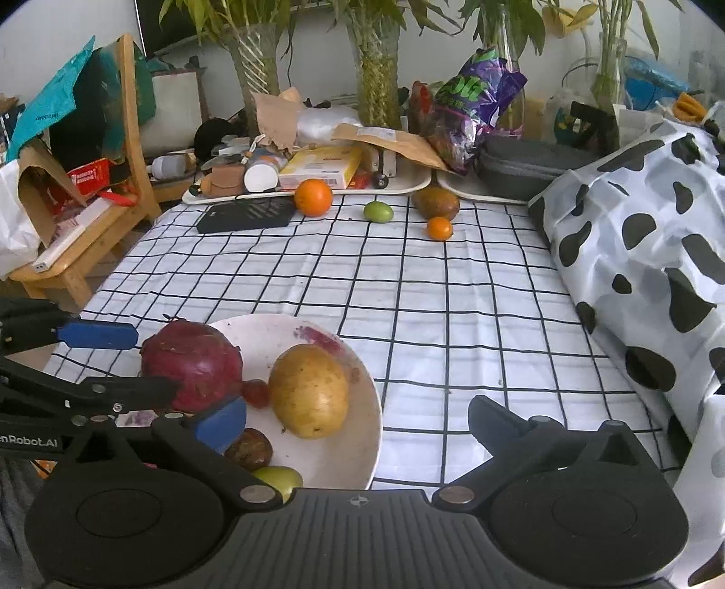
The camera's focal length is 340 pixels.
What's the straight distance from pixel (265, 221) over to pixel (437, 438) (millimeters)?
Roughly 354 millimeters.
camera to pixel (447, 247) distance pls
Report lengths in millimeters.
Roughly 373 millimeters.
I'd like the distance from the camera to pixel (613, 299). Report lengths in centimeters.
Roughly 25.9 centimeters.
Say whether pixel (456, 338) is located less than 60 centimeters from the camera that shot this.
Yes.
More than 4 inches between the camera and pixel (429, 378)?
Yes.
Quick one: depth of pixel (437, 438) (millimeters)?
Roughly 220 millimeters.
